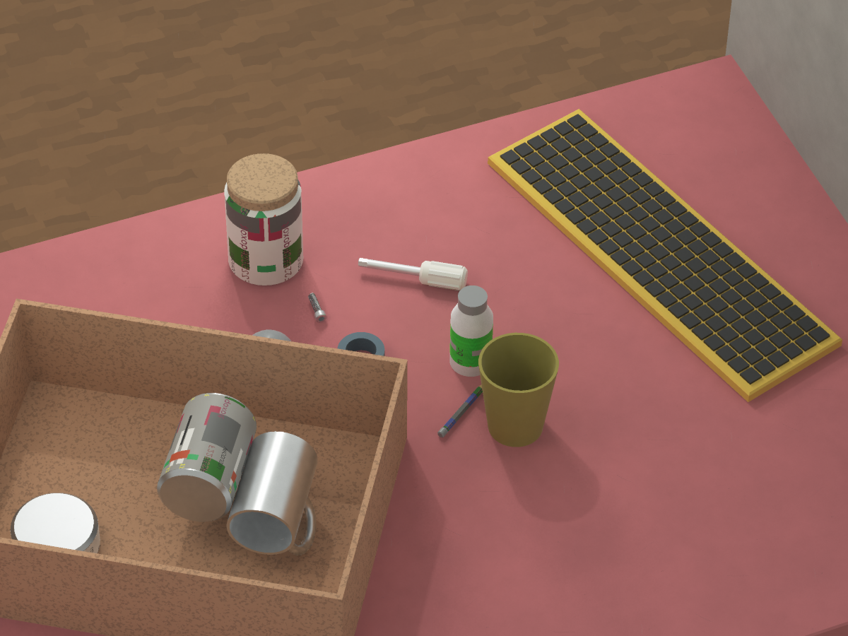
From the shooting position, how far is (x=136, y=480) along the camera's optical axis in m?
2.895

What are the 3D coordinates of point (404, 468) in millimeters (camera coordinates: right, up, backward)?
(-20, -151, -2913)

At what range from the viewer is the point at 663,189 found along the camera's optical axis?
315.9 cm

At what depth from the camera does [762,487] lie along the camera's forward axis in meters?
2.900

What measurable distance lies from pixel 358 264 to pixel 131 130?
133.2 centimetres

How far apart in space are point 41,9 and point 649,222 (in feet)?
5.493

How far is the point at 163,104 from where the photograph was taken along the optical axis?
14.374 feet

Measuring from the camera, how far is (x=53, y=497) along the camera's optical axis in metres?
2.834

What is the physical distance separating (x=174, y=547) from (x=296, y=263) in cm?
38.3

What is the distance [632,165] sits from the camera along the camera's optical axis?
3.184m

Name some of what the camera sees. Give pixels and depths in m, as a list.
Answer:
- pencil [460,412]: 2.954 m
- bolt [317,309]: 3.045 m

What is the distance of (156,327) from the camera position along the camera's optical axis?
288.2 cm

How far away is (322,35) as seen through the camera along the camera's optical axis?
14.726 ft

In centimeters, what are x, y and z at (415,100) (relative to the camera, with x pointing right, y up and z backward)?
(-1.2, 33.0, -439.2)

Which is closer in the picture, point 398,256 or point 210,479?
point 210,479

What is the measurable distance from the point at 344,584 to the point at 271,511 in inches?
5.12

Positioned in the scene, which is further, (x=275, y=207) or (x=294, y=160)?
(x=294, y=160)
